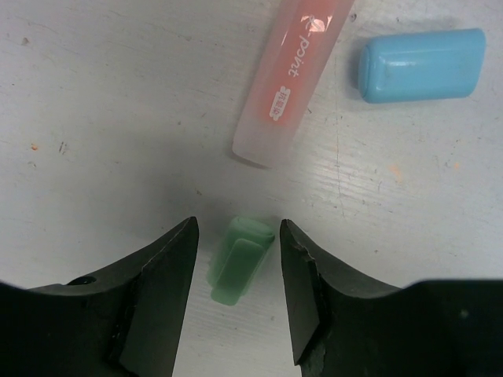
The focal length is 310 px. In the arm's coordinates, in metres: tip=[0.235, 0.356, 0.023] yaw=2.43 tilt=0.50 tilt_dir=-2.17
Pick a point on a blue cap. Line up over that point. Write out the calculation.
Blue cap: pixel (423, 66)
Going straight down, the gripper lands at: (238, 227)
Gap right in the picture ≈ 0.068 m
Gap up in the picture ≈ 0.073 m
Picture right, in the arm's axes = (cos(yaw), sin(yaw)) = (cos(2.43), sin(2.43)) = (-0.757, 0.653)
Picture up, in the arm's axes = (-sin(yaw), cos(yaw)) = (-0.653, -0.757)
Move = gap right × picture right + gap up × picture up = 0.068 × (-0.757, 0.653) + 0.073 × (-0.653, -0.757) = (-0.099, -0.011) m
New position = tip + move = (0.235, 0.356) + (-0.099, -0.011) = (0.136, 0.345) m
Distance to move = √((-0.099)² + (-0.011)²) = 0.100 m
Already lined up (within 0.02 m)? 0.100 ≥ 0.02, so no
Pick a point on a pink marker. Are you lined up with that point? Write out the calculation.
Pink marker: pixel (308, 25)
Going straight down, the gripper lands at: (238, 227)
Gap right in the picture ≈ 0.026 m
Gap up in the picture ≈ 0.086 m
Picture right, in the arm's axes = (cos(yaw), sin(yaw)) = (cos(2.43), sin(2.43)) = (-0.757, 0.653)
Picture up, in the arm's axes = (-sin(yaw), cos(yaw)) = (-0.653, -0.757)
Move = gap right × picture right + gap up × picture up = 0.026 × (-0.757, 0.653) + 0.086 × (-0.653, -0.757) = (-0.076, -0.048) m
New position = tip + move = (0.235, 0.356) + (-0.076, -0.048) = (0.159, 0.308) m
Distance to move = √((-0.076)² + (-0.048)²) = 0.090 m
Lined up (within 0.02 m)? 0.090 ≥ 0.02, so no
